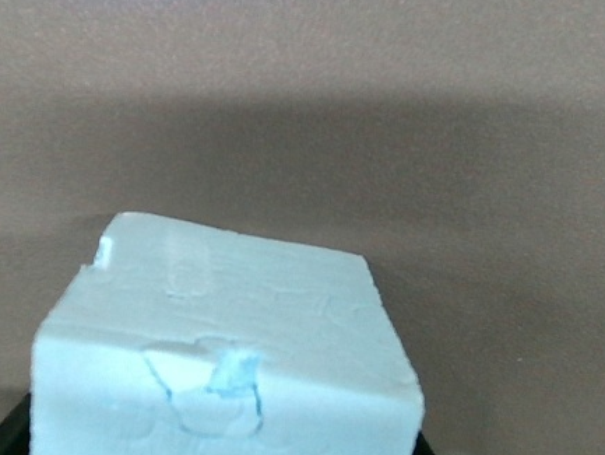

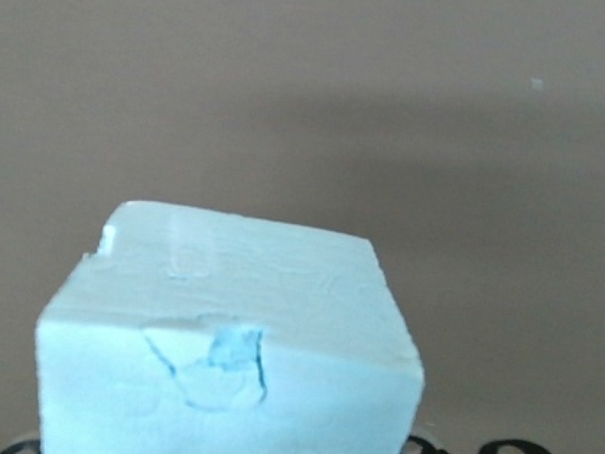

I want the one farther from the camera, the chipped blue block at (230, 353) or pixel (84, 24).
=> pixel (84, 24)
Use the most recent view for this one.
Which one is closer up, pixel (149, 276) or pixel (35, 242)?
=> pixel (149, 276)
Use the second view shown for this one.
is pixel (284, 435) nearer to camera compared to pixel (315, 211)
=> yes
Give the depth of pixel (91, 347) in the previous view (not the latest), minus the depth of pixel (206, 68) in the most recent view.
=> -0.36 metres
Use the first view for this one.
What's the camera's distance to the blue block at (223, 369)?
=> approximately 0.08 metres
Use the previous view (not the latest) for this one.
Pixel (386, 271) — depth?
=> approximately 0.14 metres
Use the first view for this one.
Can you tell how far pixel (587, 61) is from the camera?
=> approximately 0.12 metres
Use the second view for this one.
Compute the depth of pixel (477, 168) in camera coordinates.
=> approximately 0.49 metres
